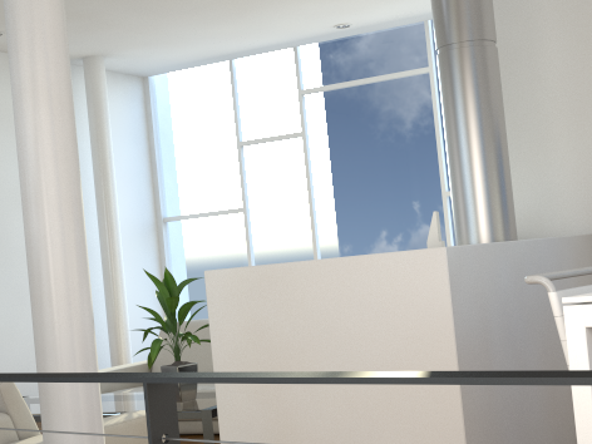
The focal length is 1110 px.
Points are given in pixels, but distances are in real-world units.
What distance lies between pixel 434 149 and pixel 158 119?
2.28 meters

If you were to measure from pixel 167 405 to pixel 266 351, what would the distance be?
1.73 metres

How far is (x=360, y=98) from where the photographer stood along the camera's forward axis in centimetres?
788

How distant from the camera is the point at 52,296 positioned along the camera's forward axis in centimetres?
264

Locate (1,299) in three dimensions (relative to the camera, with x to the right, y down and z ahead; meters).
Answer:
(-1.86, 0.49, 6.98)

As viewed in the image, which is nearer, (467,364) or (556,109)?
(467,364)

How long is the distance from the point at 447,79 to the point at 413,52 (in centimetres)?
375

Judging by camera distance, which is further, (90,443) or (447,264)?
(447,264)

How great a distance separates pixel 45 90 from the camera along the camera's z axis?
2.66m

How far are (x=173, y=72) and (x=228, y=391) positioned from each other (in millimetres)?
5648

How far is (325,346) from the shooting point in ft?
10.1

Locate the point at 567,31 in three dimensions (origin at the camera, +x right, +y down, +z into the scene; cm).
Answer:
(112, -79, 464)

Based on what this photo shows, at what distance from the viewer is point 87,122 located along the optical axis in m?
7.95

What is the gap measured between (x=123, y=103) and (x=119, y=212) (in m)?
0.85

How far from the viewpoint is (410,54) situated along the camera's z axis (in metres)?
7.70

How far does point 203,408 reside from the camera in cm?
456

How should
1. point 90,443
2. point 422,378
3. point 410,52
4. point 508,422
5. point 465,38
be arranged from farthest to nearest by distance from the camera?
point 410,52 > point 465,38 > point 508,422 > point 90,443 > point 422,378

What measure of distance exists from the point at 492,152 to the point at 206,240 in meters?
4.72

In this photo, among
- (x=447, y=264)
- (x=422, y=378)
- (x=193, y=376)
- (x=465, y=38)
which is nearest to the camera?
(x=422, y=378)

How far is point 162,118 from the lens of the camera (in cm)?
863

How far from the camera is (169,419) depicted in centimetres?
145

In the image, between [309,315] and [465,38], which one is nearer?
[309,315]

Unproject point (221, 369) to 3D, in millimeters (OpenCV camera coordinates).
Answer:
(-219, 431, 3245)
